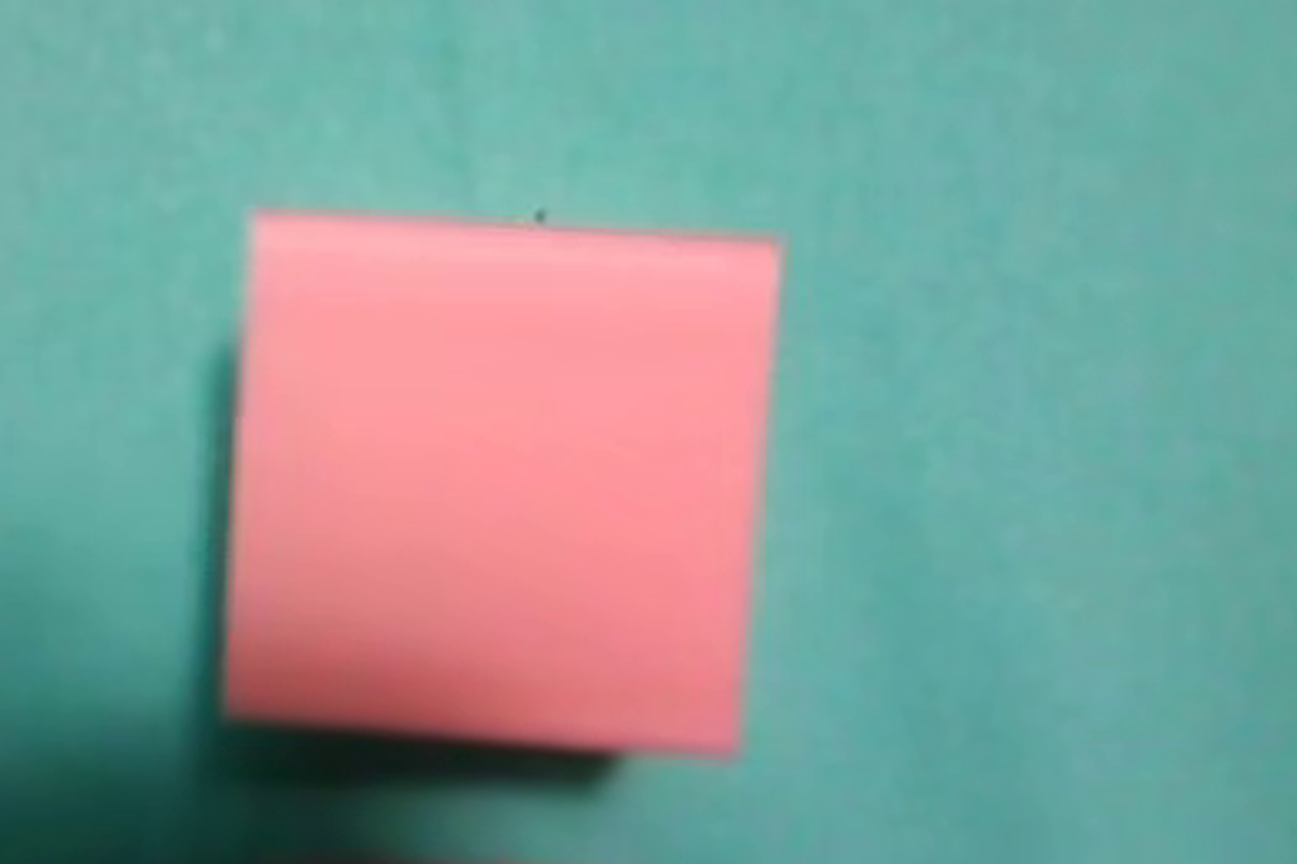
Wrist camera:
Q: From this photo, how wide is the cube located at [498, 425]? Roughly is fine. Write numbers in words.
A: Three centimetres.
